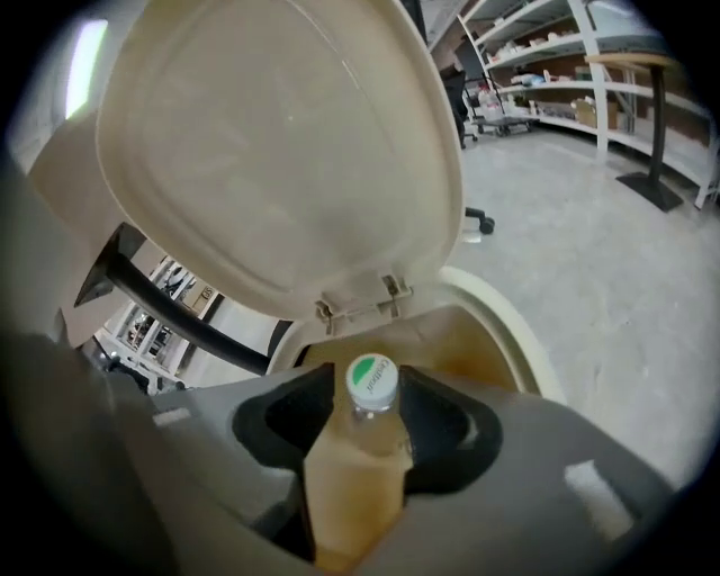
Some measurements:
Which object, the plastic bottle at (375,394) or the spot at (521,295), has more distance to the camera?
spot at (521,295)

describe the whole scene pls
A fisheye wrist view shows grey and black gripper fingers holding a clear bottle at the mouth of a beige bin with its lid up. Behind it is a pale floor with white shelving full of assorted items, a pedestal table and part of a wheeled chair. A bright light strip shows at the upper left, and the corners of the image are dark.

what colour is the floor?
The floor is light grey.

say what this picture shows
A gripper is holding a bottle with a white and green cap over an open beige bin, in a room with shelves.

